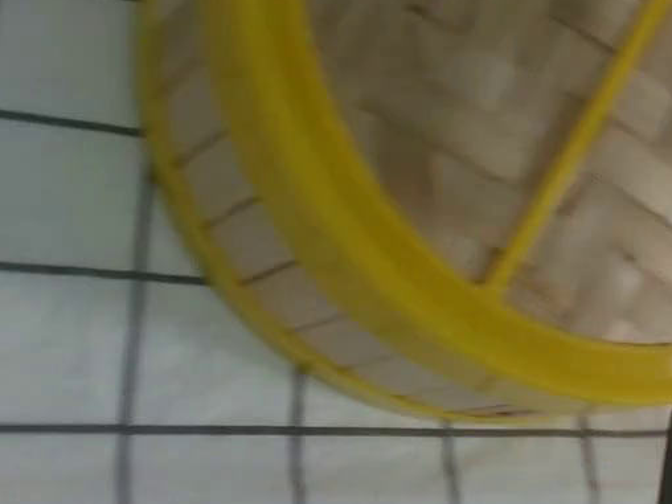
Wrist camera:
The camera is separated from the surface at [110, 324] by 31.2cm.
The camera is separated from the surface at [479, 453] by 35.3cm.
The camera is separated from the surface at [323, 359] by 30.9cm.
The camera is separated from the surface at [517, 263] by 24.2cm.
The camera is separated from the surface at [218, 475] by 31.7cm.
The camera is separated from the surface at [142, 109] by 32.3cm.
